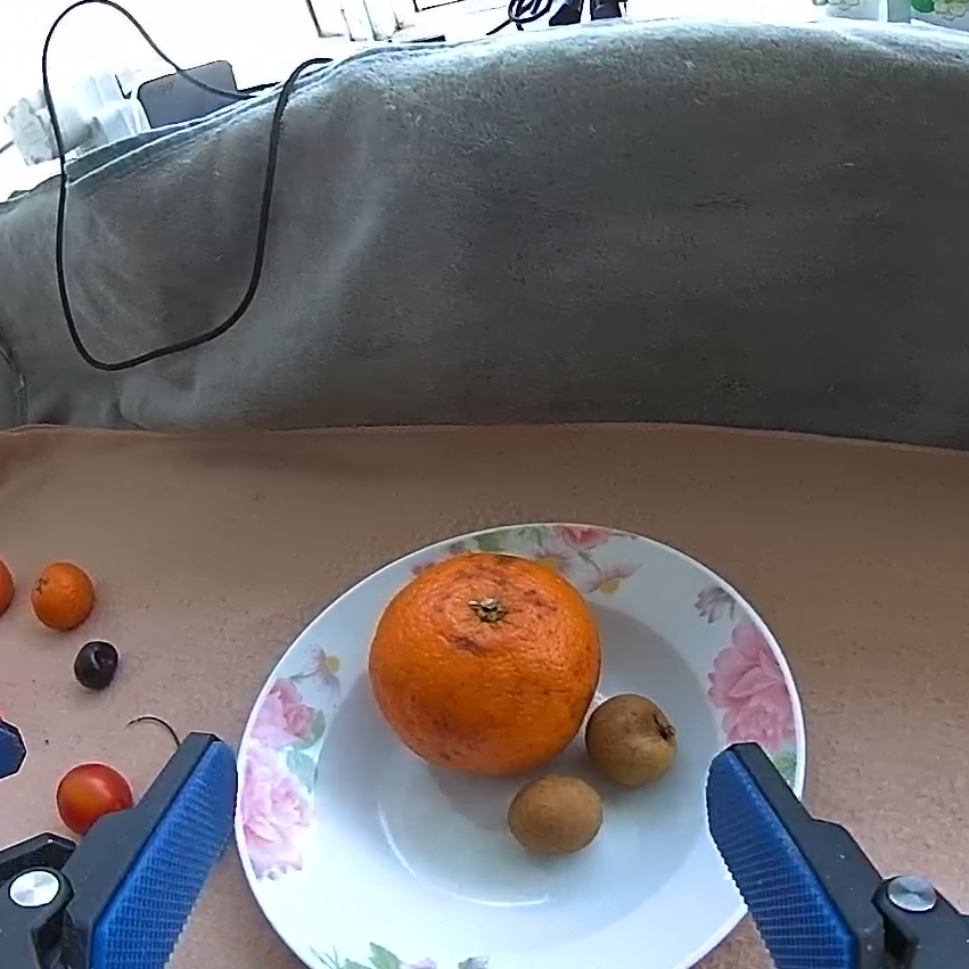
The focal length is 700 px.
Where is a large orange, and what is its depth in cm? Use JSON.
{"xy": [483, 666], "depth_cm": 19.6}
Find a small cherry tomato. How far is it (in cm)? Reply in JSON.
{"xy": [91, 789], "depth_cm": 23.8}
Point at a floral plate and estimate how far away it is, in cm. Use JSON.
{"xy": [388, 872], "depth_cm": 20.8}
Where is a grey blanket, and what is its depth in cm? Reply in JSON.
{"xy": [906, 235], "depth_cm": 19.5}
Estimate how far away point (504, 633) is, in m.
0.199
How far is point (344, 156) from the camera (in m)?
0.256
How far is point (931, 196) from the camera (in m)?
0.180
